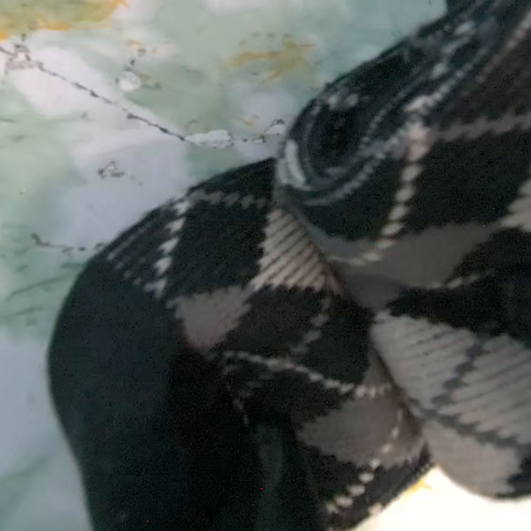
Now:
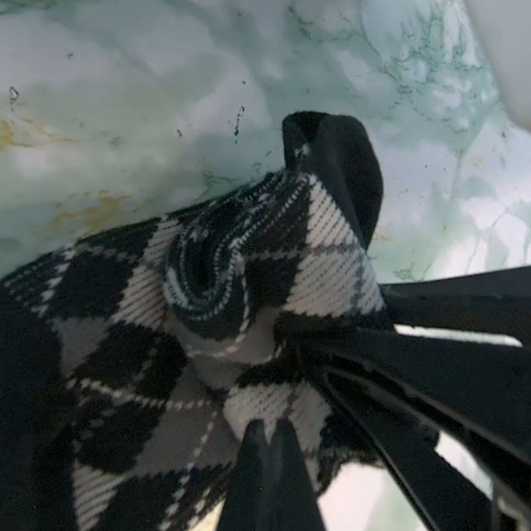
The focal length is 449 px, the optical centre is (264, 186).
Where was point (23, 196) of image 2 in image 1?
[208, 28]
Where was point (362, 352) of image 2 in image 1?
moved
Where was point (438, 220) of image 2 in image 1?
out of view
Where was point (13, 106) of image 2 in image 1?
out of view
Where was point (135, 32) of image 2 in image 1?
out of view
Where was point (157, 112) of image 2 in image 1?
out of view
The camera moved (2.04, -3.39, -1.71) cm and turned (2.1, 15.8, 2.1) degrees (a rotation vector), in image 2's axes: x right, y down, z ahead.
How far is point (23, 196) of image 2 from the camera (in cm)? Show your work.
Match in image 1: (208, 28)
Lens distortion: small, but non-square pixels can throw off triangulation
Depth by eye ≈ 12.0 cm
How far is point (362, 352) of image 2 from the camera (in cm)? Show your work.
Match in image 1: it moved, so can't triangulate
Depth by eye ≈ 10.6 cm
